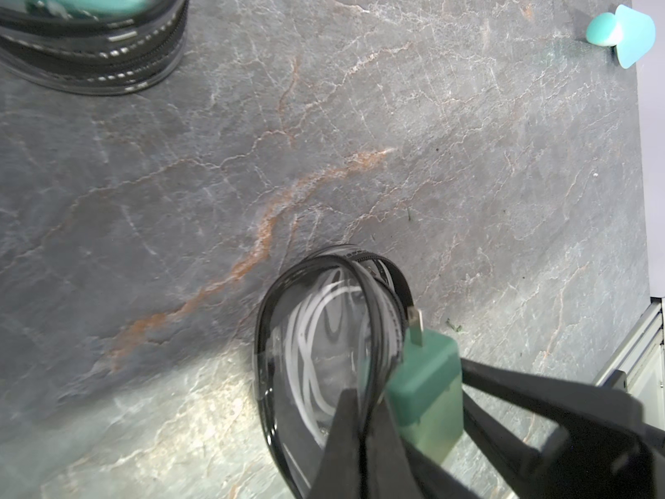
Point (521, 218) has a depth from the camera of 25 centimetres.
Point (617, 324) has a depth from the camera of 37 centimetres.
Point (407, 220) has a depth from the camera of 19 centimetres.
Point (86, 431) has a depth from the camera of 12 centimetres.
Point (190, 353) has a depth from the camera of 13 centimetres.
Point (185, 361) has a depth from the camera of 13 centimetres.
